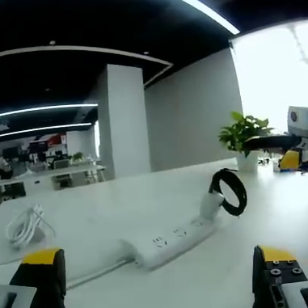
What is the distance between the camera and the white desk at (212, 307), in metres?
0.123 m
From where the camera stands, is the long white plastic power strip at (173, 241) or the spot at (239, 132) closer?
the long white plastic power strip at (173, 241)
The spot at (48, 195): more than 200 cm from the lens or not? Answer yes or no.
no
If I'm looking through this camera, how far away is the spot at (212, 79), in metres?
2.590 m
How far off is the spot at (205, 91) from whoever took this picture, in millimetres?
2744 mm
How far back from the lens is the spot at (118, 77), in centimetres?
295.1 cm
